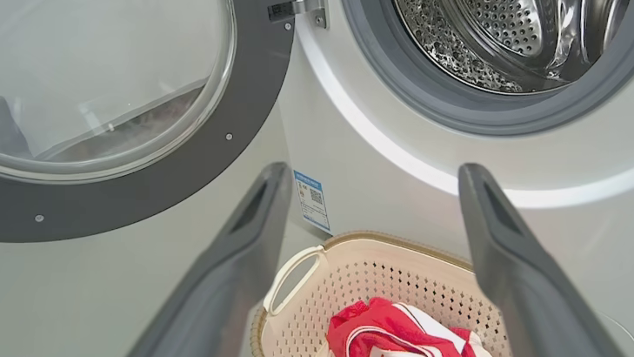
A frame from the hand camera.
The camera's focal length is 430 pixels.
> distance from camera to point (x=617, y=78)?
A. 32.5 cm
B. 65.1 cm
A
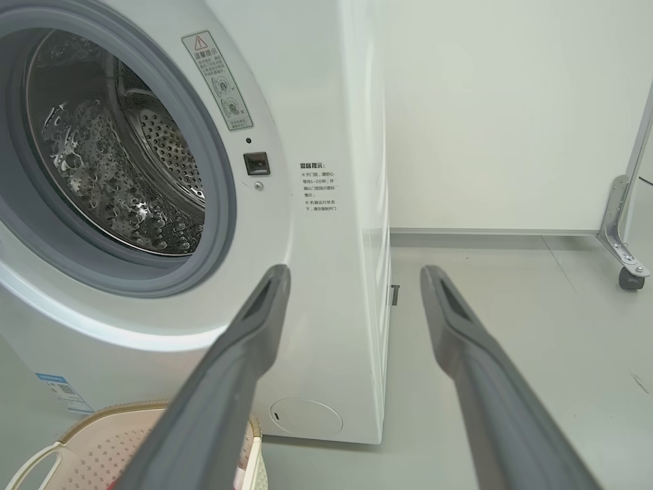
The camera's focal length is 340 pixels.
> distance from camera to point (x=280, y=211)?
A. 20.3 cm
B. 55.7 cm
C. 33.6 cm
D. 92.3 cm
C
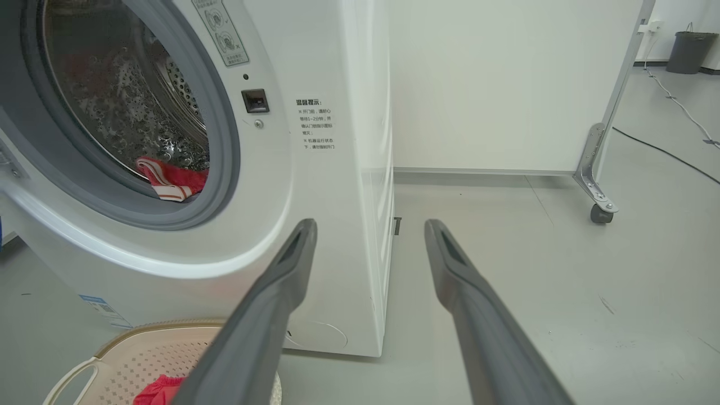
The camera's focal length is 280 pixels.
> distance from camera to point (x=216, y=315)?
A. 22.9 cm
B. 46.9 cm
B
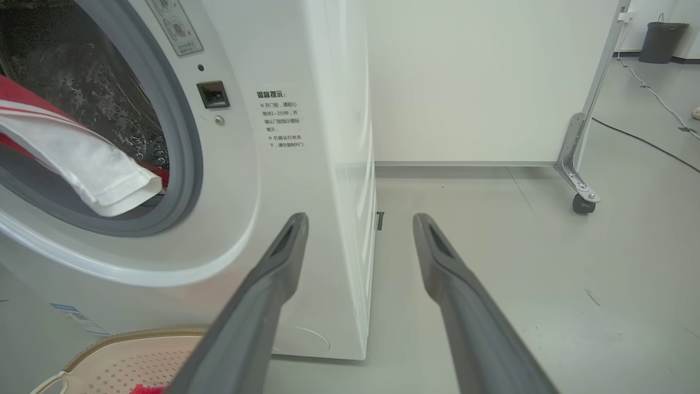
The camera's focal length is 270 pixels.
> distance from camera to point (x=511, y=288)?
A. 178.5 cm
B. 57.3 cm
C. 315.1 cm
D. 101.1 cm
B
